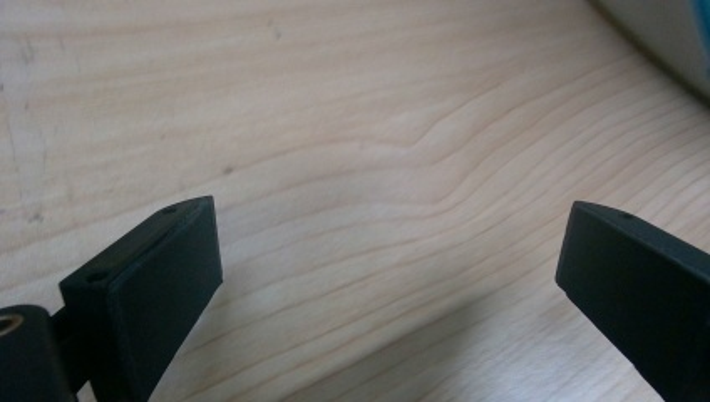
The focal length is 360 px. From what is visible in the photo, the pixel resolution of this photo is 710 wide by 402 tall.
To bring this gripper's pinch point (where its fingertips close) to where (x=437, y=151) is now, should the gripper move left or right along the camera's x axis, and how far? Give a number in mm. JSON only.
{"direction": "right", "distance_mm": 22}

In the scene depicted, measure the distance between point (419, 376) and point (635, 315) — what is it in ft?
0.181

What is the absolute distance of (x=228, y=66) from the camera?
143 millimetres

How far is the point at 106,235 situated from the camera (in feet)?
0.346

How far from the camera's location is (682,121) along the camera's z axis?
172 mm

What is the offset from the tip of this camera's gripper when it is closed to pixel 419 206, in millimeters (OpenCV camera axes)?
(13, -6, 14)

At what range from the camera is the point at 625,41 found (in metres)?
0.195

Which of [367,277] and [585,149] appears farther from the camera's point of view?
[585,149]

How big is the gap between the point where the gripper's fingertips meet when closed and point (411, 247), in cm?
1.3

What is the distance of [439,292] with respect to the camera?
0.114m

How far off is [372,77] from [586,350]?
0.410 ft

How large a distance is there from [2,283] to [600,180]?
0.202 meters

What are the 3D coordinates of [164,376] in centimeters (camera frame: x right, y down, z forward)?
(-4.9, 4.4, 9.2)

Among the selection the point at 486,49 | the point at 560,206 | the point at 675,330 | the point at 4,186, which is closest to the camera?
the point at 675,330

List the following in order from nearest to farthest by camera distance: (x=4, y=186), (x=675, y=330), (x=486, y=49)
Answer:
(x=675, y=330) < (x=4, y=186) < (x=486, y=49)

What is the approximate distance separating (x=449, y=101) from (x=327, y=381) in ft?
0.384

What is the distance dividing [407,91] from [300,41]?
51mm

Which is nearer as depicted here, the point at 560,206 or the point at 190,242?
the point at 190,242

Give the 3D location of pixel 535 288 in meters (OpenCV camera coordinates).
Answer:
(0.060, 0.029, 0.120)

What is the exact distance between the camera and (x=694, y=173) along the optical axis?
0.515ft

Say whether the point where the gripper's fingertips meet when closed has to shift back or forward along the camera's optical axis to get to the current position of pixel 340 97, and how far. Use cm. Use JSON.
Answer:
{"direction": "forward", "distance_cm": 3.1}

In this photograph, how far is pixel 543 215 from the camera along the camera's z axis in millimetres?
134

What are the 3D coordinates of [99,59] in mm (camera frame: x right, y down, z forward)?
(-96, -53, 135)

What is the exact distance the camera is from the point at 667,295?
0.209 ft

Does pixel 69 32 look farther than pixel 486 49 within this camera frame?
No

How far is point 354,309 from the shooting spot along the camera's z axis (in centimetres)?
10.7

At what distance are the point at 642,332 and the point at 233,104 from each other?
13.4 cm
